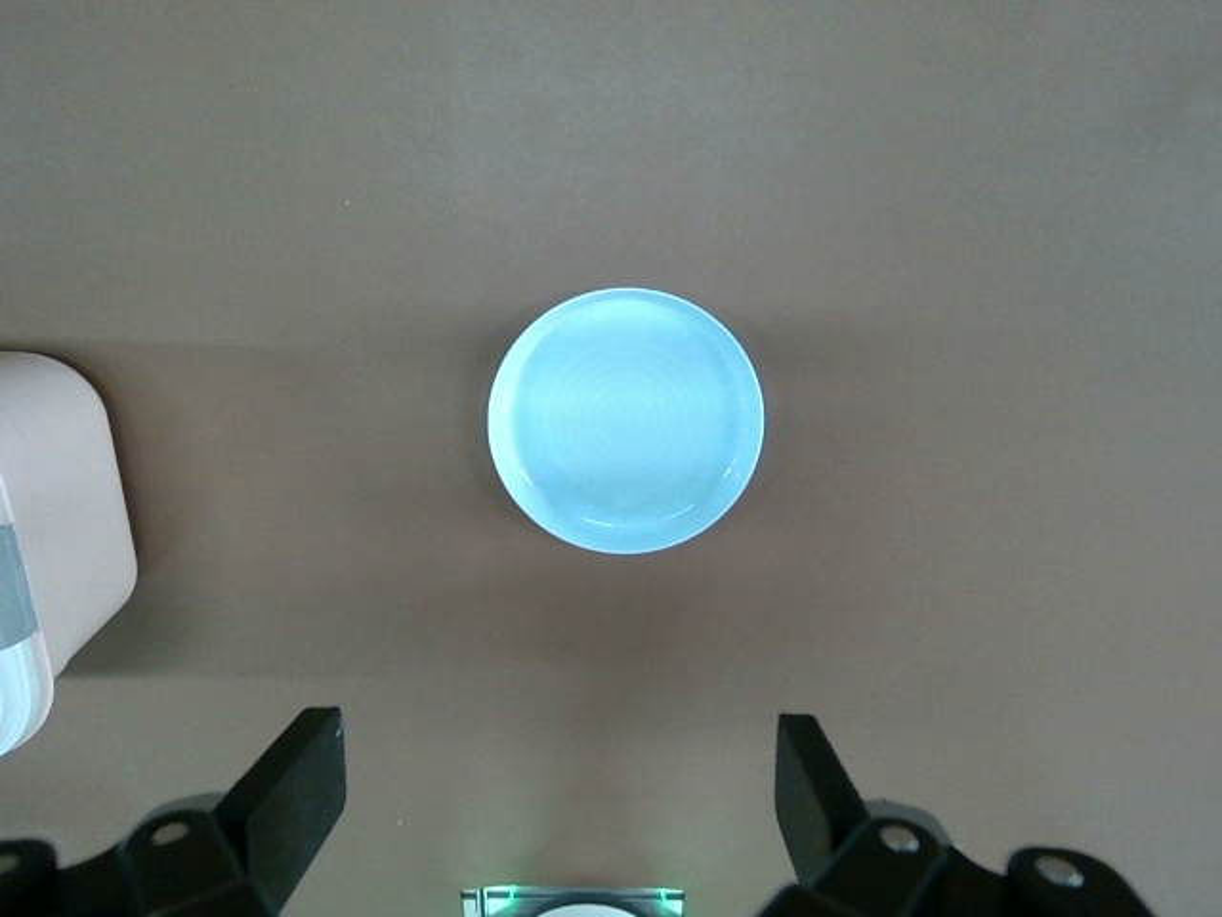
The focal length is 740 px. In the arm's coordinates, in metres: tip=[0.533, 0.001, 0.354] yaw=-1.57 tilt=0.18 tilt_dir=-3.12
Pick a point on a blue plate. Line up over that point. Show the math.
Blue plate: pixel (625, 423)
Spot straight below the gripper: (591, 396)
Gap right in the picture ≈ 0.022 m
Gap up in the picture ≈ -0.018 m
Picture right, in the arm's axes = (cos(yaw), sin(yaw)) = (cos(-1.57), sin(-1.57)) = (0.001, -1.000)
Picture up, in the arm's axes = (-sin(yaw), cos(yaw)) = (1.000, 0.001)
Move = gap right * picture right + gap up * picture up = 0.022 * (0.001, -1.000) + (-0.018) * (1.000, 0.001) = (-0.018, -0.022) m
Goal = tip + move = (0.533, 0.001) + (-0.018, -0.022) = (0.515, -0.021) m
Length of the move = sqrt((-0.018)^2 + (-0.022)^2) = 0.028 m
Lined up already (within 0.02 m)? 0.028 >= 0.02, so no
